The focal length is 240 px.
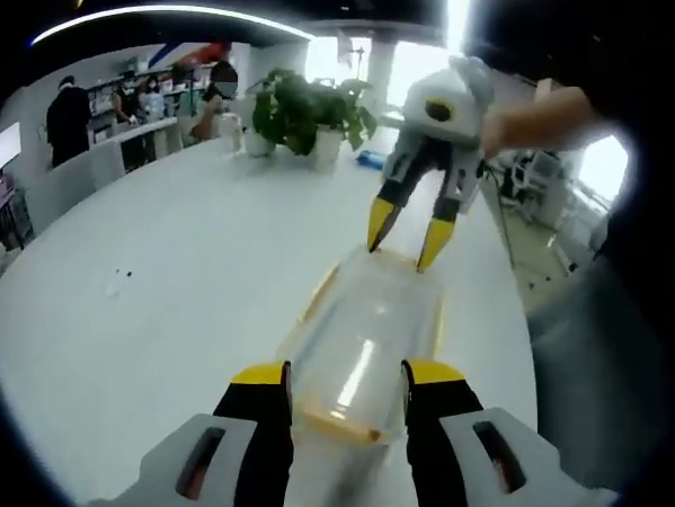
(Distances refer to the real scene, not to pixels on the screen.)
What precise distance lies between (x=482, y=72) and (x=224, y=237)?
41.7cm

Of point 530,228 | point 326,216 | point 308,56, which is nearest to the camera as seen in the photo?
point 326,216

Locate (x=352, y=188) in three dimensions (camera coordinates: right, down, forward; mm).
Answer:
(35, -157, 565)

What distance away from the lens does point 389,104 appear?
4250 millimetres

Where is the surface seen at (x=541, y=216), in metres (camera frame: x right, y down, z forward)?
(2.885, -0.508, 2.440)

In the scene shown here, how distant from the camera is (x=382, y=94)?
13.656 ft

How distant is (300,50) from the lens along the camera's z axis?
13.334 feet

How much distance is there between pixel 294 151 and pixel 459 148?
0.52 metres

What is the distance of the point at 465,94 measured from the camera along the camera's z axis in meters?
0.14

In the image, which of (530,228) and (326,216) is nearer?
(326,216)

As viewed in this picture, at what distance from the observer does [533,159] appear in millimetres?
2100

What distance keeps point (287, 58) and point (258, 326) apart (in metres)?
6.21

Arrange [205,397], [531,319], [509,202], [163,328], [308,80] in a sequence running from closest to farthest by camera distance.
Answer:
[205,397]
[163,328]
[531,319]
[308,80]
[509,202]

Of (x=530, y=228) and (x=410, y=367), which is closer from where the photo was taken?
(x=410, y=367)

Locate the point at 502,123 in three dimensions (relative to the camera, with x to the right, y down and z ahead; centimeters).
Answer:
(20.9, -16.6, 21.8)

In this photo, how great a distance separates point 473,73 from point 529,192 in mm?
3480

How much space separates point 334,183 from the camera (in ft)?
1.91

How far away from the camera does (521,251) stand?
6.224ft

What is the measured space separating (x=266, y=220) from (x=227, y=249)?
10.1cm

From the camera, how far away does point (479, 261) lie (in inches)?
15.16

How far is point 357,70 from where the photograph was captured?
1.80 metres

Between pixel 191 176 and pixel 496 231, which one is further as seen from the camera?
pixel 191 176

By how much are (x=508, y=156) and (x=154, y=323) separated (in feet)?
13.54
